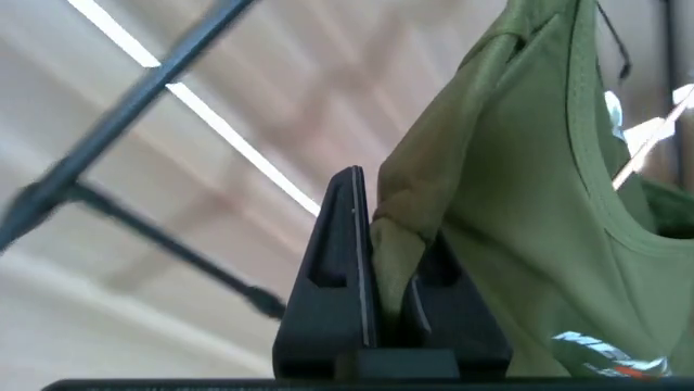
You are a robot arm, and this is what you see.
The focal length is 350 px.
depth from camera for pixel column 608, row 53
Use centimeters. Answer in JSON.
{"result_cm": 84.5}
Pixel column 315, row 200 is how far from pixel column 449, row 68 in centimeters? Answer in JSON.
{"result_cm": 42.2}
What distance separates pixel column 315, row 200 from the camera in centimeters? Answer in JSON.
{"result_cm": 77.7}
